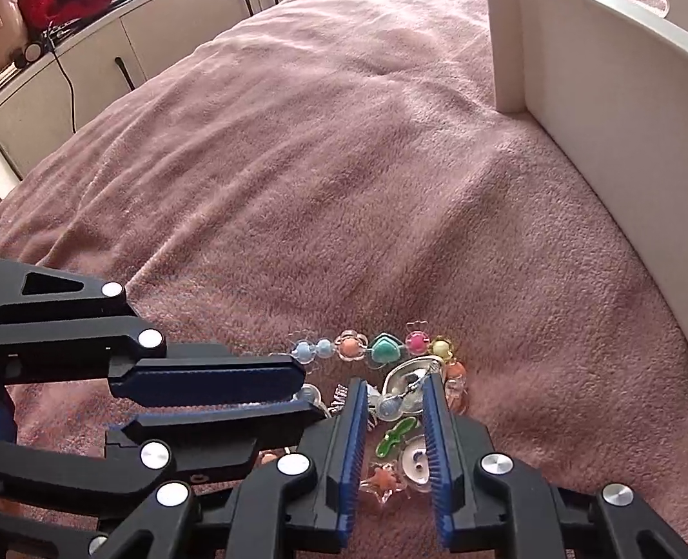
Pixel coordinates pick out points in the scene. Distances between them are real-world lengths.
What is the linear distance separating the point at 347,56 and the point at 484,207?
18.4 centimetres

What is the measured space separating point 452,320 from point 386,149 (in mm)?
101

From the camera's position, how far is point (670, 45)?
0.062 metres

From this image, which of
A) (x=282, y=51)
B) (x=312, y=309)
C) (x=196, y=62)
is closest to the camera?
(x=312, y=309)

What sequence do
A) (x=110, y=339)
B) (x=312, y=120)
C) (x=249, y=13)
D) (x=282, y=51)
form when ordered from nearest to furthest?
(x=110, y=339) → (x=312, y=120) → (x=282, y=51) → (x=249, y=13)

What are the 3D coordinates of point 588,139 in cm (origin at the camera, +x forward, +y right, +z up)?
(14.5, 10.7, 6.4)

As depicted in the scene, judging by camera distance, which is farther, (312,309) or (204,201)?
(204,201)

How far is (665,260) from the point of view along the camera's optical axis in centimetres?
11.1

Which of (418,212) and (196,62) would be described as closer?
(418,212)

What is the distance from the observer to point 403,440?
0.119m

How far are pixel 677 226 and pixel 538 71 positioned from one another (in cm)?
11.7

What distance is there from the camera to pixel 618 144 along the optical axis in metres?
0.121

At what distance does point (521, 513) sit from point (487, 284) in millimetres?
99

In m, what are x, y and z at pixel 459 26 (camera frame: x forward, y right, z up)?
(0.271, 0.088, 0.211)

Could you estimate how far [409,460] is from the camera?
11.4cm

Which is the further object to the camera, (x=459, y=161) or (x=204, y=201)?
(x=204, y=201)

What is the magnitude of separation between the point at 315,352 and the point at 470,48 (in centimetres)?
24.6

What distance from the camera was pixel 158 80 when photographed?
35.0 cm

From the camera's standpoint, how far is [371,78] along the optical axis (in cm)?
24.4

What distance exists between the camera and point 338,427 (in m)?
0.095

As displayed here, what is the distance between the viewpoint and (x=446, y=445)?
84mm

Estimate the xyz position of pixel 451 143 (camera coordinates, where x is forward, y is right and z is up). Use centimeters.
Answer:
(19.5, 5.5, 7.2)

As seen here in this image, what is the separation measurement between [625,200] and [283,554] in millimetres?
167
